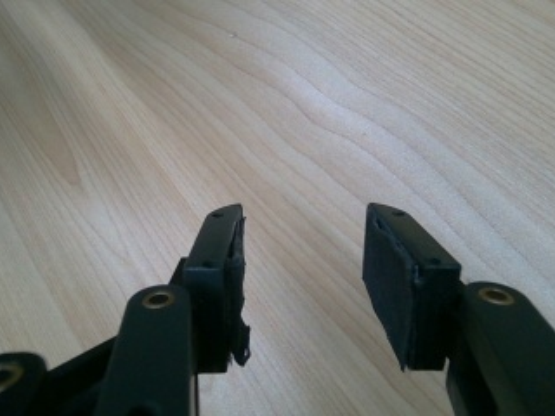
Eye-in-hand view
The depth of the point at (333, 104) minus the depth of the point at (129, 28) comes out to -36 mm.
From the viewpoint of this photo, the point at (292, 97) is 183 mm away.
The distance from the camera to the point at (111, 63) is 208 mm.
